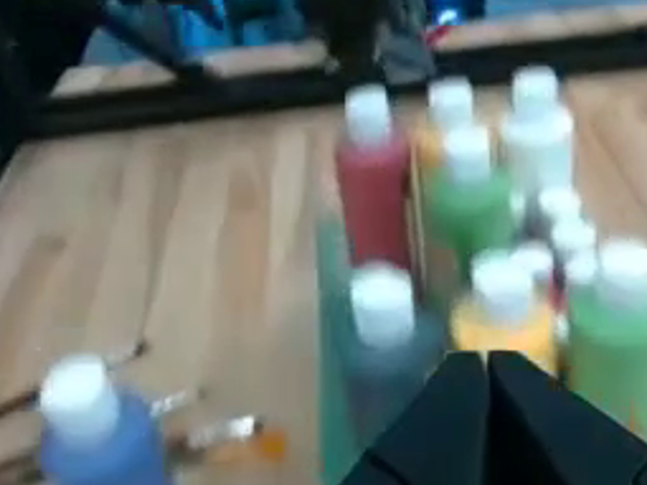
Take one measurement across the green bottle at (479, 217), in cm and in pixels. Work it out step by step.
Real size ~ 5.0 cm
Endpoints: (424, 217), (513, 217)
Apparent size = 513 - 424 = 89 px
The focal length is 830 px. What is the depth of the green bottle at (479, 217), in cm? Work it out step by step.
Distance from the camera = focal length * real size / apparent size = 830 * 5.0 / 89 = 46.6 cm
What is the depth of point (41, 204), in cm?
76.3
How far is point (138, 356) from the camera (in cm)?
58.4
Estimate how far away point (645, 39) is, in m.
0.912
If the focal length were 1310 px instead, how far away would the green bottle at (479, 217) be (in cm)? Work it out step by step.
Distance from the camera = focal length * real size / apparent size = 1310 * 5.0 / 89 = 73.6 cm
